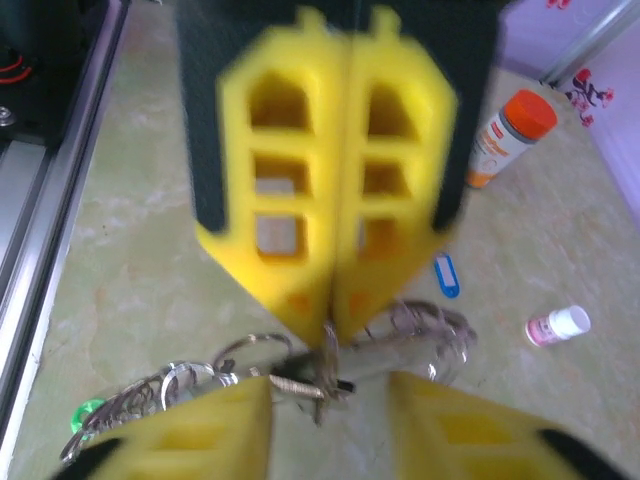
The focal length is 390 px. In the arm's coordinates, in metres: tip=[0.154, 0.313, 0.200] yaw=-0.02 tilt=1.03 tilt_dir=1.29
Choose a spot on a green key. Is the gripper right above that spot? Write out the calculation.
Green key: at (87, 412)
Spot straight below the gripper: (330, 393)
Gap right in the picture ≈ -0.073 m
Gap up in the picture ≈ 0.016 m, after correcting for the viewing angle (in raw pixels, the point is below the landing spot)
Picture right, in the arm's axes = (cos(yaw), sin(yaw)) = (cos(-0.02), sin(-0.02)) = (1.000, -0.020)
Picture up, in the arm's axes = (-sin(yaw), cos(yaw)) = (0.020, 1.000)
Move = gap right × picture right + gap up × picture up = -0.073 × (1.000, -0.020) + 0.016 × (0.020, 1.000) = (-0.073, 0.017) m
Goal = tip + move = (0.154, 0.313) + (-0.073, 0.017) = (0.081, 0.330) m
Length of the move = √((-0.073)² + 0.017²) = 0.075 m
Lined up (within 0.02 m)? 0.075 ≥ 0.02, so no
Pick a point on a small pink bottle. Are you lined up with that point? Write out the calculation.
Small pink bottle: at (556, 325)
Spot straight below the gripper: (330, 393)
Gap right in the picture ≈ 0.295 m
Gap up in the picture ≈ 0.099 m
Picture right, in the arm's axes = (cos(yaw), sin(yaw)) = (cos(-0.02), sin(-0.02)) = (1.000, -0.020)
Picture up, in the arm's axes = (-sin(yaw), cos(yaw)) = (0.020, 1.000)
Move = gap right × picture right + gap up × picture up = 0.295 × (1.000, -0.020) + 0.099 × (0.020, 1.000) = (0.297, 0.093) m
Goal = tip + move = (0.154, 0.313) + (0.297, 0.093) = (0.451, 0.406) m
Length of the move = √(0.297² + 0.093²) = 0.311 m
Lined up (within 0.02 m)? 0.311 ≥ 0.02, so no
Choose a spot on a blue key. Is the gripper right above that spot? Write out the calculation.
Blue key: at (446, 275)
Spot straight below the gripper: (330, 393)
Gap right in the picture ≈ 0.203 m
Gap up in the picture ≈ 0.149 m
Picture right, in the arm's axes = (cos(yaw), sin(yaw)) = (cos(-0.02), sin(-0.02)) = (1.000, -0.020)
Picture up, in the arm's axes = (-sin(yaw), cos(yaw)) = (0.020, 1.000)
Move = gap right × picture right + gap up × picture up = 0.203 × (1.000, -0.020) + 0.149 × (0.020, 1.000) = (0.206, 0.145) m
Goal = tip + move = (0.154, 0.313) + (0.206, 0.145) = (0.360, 0.458) m
Length of the move = √(0.206² + 0.145²) = 0.252 m
Lined up (within 0.02 m)? 0.252 ≥ 0.02, so no
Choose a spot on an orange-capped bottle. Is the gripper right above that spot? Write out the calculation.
Orange-capped bottle: at (504, 135)
Spot straight below the gripper: (330, 393)
Gap right in the picture ≈ 0.244 m
Gap up in the picture ≈ 0.279 m
Picture right, in the arm's axes = (cos(yaw), sin(yaw)) = (cos(-0.02), sin(-0.02)) = (1.000, -0.020)
Picture up, in the arm's axes = (-sin(yaw), cos(yaw)) = (0.020, 1.000)
Move = gap right × picture right + gap up × picture up = 0.244 × (1.000, -0.020) + 0.279 × (0.020, 1.000) = (0.250, 0.274) m
Goal = tip + move = (0.154, 0.313) + (0.250, 0.274) = (0.404, 0.587) m
Length of the move = √(0.250² + 0.274²) = 0.371 m
Lined up (within 0.02 m)? 0.371 ≥ 0.02, so no
